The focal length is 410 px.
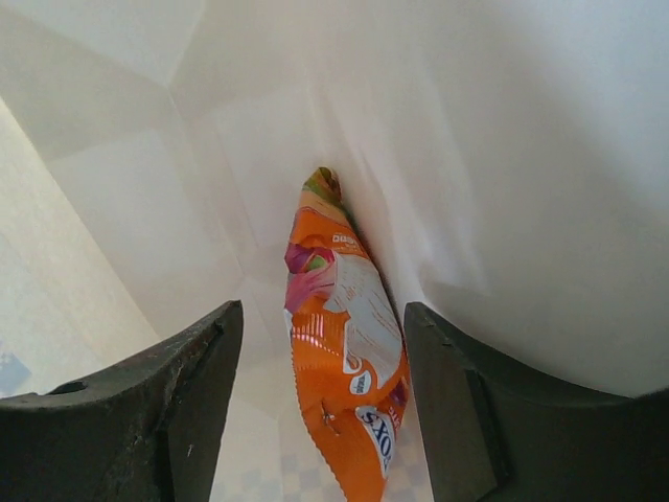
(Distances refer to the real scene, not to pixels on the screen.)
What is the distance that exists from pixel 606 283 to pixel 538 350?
0.028m

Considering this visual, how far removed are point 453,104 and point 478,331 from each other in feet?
0.198

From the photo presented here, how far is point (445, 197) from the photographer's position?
111mm

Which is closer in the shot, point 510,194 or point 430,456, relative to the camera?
point 510,194

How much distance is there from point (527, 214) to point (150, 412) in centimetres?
7.9

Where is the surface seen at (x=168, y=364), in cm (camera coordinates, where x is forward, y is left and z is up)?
(8.7, 3.6, -2.4)

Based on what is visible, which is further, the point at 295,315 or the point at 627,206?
the point at 295,315

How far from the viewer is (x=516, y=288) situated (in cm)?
8.9

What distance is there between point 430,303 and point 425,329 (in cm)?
2.7

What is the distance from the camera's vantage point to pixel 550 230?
0.073m

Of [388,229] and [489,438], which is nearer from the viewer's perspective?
[489,438]

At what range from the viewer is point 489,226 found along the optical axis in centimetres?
9.3

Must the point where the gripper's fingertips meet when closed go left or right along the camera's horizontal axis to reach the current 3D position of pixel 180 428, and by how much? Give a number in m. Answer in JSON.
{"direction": "left", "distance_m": 0.029}

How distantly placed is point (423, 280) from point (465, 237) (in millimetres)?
42

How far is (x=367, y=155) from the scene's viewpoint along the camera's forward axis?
0.546 ft

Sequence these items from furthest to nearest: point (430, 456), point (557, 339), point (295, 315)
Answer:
point (295, 315) > point (430, 456) > point (557, 339)

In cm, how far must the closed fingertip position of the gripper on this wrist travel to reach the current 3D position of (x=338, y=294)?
1.3

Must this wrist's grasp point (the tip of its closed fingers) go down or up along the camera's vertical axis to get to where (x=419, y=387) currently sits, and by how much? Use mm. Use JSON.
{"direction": "down", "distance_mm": 21}

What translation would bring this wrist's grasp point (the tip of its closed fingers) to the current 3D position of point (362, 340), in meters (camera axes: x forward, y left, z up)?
(0.009, -0.014, -0.013)

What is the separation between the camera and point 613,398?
0.209 ft

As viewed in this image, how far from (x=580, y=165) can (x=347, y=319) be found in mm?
108

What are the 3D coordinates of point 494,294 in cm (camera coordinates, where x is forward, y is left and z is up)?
(9.9, -3.9, -1.0)

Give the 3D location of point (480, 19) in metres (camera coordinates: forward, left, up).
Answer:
(0.076, -0.027, 0.044)

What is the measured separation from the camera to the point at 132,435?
0.065 meters

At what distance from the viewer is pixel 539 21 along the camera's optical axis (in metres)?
0.062

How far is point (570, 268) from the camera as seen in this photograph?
70 millimetres

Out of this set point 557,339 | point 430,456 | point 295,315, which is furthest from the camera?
point 295,315
